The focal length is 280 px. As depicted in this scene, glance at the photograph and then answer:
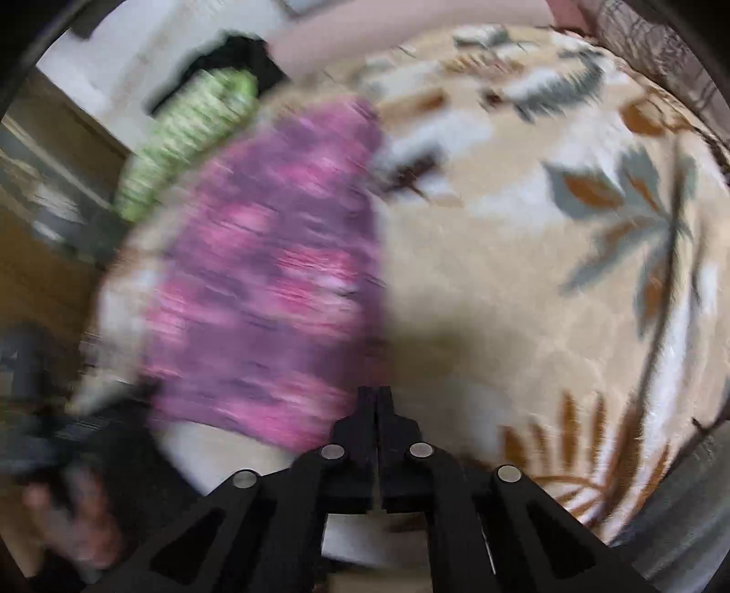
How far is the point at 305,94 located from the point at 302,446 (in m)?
0.641

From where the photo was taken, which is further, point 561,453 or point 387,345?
point 387,345

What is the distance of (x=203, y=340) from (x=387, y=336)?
0.381ft

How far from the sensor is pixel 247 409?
128 millimetres

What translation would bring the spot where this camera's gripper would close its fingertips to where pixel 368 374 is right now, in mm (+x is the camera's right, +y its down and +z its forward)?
(0, -12, 5)

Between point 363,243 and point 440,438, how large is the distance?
0.373 ft

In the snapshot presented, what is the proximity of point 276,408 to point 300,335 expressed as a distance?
37 mm

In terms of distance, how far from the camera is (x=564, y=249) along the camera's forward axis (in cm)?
12.4

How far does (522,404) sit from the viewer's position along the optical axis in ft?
0.360

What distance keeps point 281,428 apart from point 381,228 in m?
0.140

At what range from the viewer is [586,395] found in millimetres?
96

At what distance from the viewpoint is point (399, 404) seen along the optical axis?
0.135 m

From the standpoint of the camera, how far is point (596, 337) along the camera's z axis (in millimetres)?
101

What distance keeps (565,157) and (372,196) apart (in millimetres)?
157

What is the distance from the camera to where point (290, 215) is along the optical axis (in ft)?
0.569

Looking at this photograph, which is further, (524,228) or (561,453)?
(524,228)

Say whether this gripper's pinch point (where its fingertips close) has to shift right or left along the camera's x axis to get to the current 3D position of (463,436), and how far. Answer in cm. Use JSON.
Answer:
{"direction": "right", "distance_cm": 4.3}

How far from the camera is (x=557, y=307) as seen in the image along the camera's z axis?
116 mm

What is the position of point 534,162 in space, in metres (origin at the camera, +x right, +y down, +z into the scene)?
(0.123, -0.118, 0.154)

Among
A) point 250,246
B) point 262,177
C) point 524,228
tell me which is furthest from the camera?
point 262,177

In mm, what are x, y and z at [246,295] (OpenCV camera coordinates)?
(-72, -16, 156)

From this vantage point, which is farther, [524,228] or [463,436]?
[524,228]

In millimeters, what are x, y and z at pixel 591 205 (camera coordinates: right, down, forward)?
(140, -73, 122)

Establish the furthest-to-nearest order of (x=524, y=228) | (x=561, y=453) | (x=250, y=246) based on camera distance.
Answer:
(x=250, y=246)
(x=524, y=228)
(x=561, y=453)

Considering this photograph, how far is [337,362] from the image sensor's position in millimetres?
129

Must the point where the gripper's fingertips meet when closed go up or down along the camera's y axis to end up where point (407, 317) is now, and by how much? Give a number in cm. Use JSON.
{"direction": "up", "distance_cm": 3.9}

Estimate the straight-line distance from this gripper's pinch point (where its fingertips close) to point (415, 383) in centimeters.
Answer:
2.4
